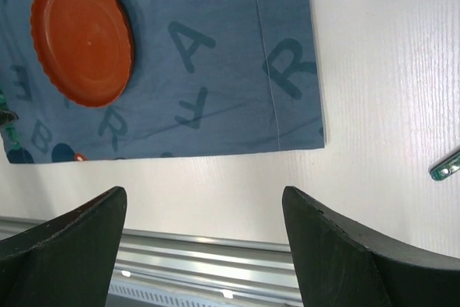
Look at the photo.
(1) Getting the orange plate at 81,28 to the blue letter-printed placemat at 224,82 means moving it which way on screen, right or left?
Solution: right
(2) Quick check: if the gripper pushes 5 inches straight ahead, do the fingertips stop short of the blue letter-printed placemat at 224,82?
Solution: yes
(3) With respect to the orange plate at 81,28, does the blue letter-printed placemat at 224,82 appear down or up in the frame?
Solution: down
(4) Moving 5.9 inches along the pointing direction, do the gripper's fingertips overshoot the orange plate at 81,28?
Solution: no
